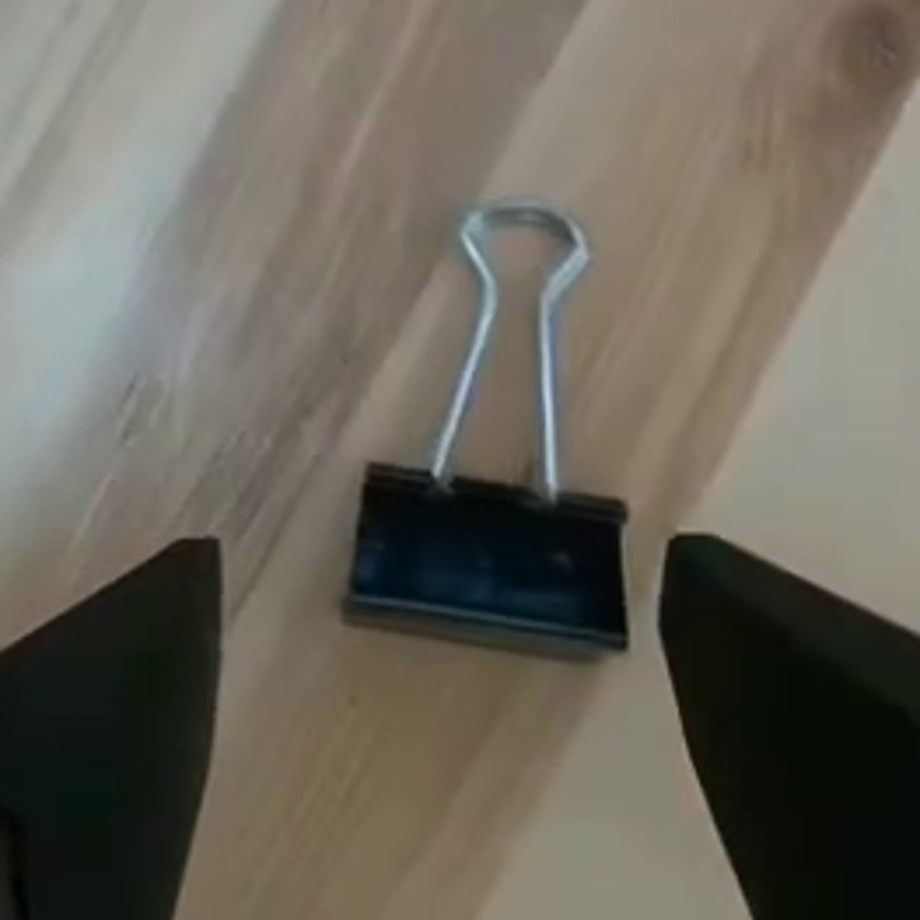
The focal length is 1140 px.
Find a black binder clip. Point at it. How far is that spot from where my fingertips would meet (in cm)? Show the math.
Where the fingertips would meet: pixel (452, 593), depth: about 11.0 cm
Black binder clip: pixel (491, 557), depth: about 14.1 cm
Forward = object depth - fingertip depth = 14.1 - 11.0 = 3.1 cm
Right of the fingertips: about 0.8 cm
Down from the fingertips: about 0.1 cm
Distance = sqrt(forward^2 + right^2 + down^2) = sqrt(3.1^2 + 0.8^2 + 0.1^2) = 3.2 cm
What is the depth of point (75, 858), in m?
0.067
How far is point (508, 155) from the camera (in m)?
0.148
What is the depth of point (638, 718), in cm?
14.2
